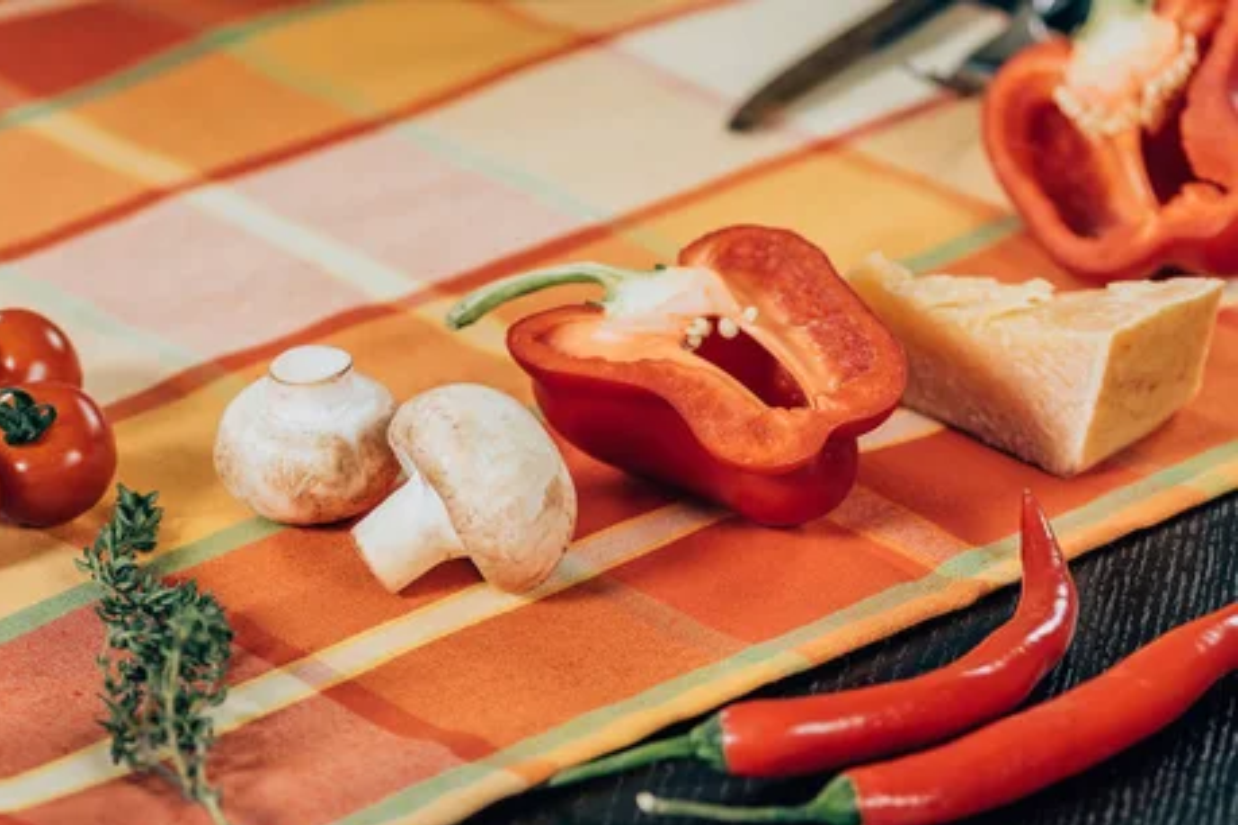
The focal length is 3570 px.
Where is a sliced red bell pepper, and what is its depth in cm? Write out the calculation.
Position in the image: (713, 368)
Opposite edges: (449, 319), (891, 405)
Apparent span = √((891 - 449)² + (405 - 319)²) = 450 px
True span ≈ 10.3 cm
Distance = focal length × true span / apparent span = 3570 × 10.3 / 450 = 81.7 cm
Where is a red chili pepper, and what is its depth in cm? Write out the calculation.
Position in the image: (894, 702)
Opposite edges: (554, 783), (1077, 605)
Apparent span = √((1077 - 554)² + (783 - 605)²) = 552 px
True span ≈ 11.2 cm
Distance = focal length × true span / apparent span = 3570 × 11.2 / 552 = 72.4 cm
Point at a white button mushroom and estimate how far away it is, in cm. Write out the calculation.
Position in the image: (470, 492)
Opposite edges: (362, 551), (556, 448)
Apparent span = √((556 - 362)² + (551 - 448)²) = 220 px
True span ≈ 4.7 cm
Distance = focal length × true span / apparent span = 3570 × 4.7 / 220 = 76.3 cm
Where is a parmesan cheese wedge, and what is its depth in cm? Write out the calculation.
Position in the image: (1045, 357)
Opposite edges: (853, 287), (1201, 373)
Apparent span = √((1201 - 853)² + (373 - 287)²) = 358 px
True span ≈ 8.4 cm
Distance = focal length × true span / apparent span = 3570 × 8.4 / 358 = 83.8 cm
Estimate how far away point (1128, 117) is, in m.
0.94
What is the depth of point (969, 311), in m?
0.83
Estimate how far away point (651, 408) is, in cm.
80.5
